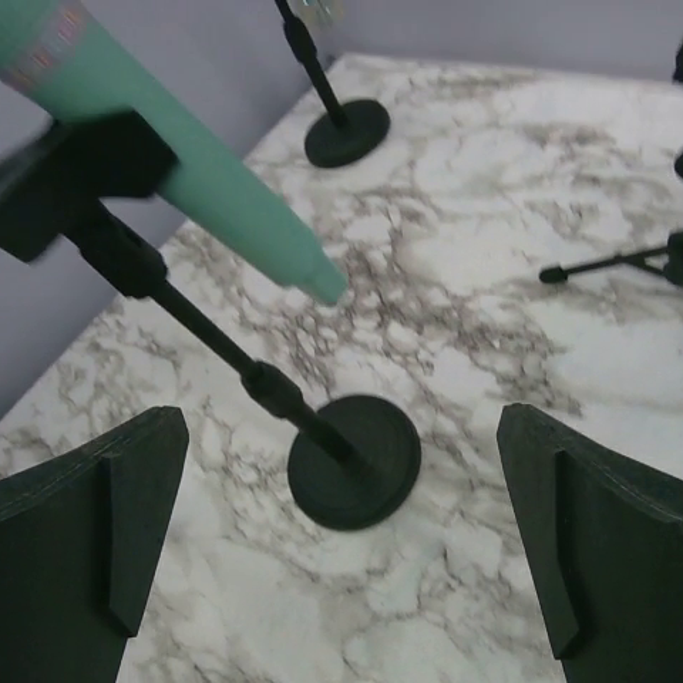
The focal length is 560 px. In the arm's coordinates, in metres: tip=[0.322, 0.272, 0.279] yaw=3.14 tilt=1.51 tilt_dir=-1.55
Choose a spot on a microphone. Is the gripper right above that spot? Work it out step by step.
Microphone: pixel (44, 49)
Where the gripper would land: (511, 606)
Offset right in the image ≈ -0.064 m
Offset up in the image ≈ 0.099 m
Image right, in the arm's axes = (cos(yaw), sin(yaw)) = (cos(3.14), sin(3.14)) = (-1.000, 0.002)
Image up, in the arm's axes = (-sin(yaw), cos(yaw)) = (-0.002, -1.000)
Move = offset right × image right + offset up × image up = -0.064 × (-1.000, 0.002) + 0.099 × (-0.002, -1.000) = (0.064, -0.099) m
New position = tip + move = (0.322, 0.272) + (0.064, -0.099) = (0.386, 0.173) m
Distance to move = √(0.064² + (-0.099)²) = 0.118 m
Lined up (within 0.02 m)? 0.118 ≥ 0.02, so no
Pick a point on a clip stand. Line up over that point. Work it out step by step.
Clip stand: pixel (355, 451)
Where the gripper would land: (511, 606)
Offset right in the image ≈ -0.097 m
Offset up in the image ≈ 0.115 m
Image right, in the arm's axes = (cos(yaw), sin(yaw)) = (cos(3.14), sin(3.14)) = (-1.000, 0.002)
Image up, in the arm's axes = (-sin(yaw), cos(yaw)) = (-0.002, -1.000)
Move = offset right × image right + offset up × image up = -0.097 × (-1.000, 0.002) + 0.115 × (-0.002, -1.000) = (0.097, -0.115) m
New position = tip + move = (0.322, 0.272) + (0.097, -0.115) = (0.419, 0.157) m
Distance to move = √(0.097² + (-0.115)²) = 0.150 m
Lined up to begin with (within 0.02 m)? 0.150 ≥ 0.02, so no
